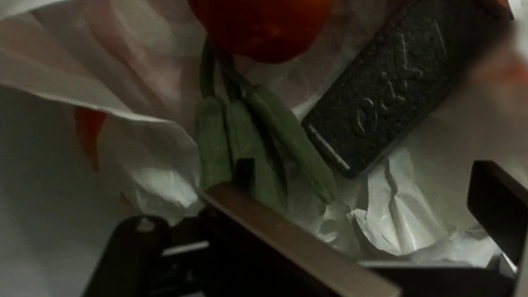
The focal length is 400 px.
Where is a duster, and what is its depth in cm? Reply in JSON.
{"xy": [400, 77], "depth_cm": 22.8}
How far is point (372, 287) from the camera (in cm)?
7.5
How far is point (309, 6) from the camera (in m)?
0.186
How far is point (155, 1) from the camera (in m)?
0.245
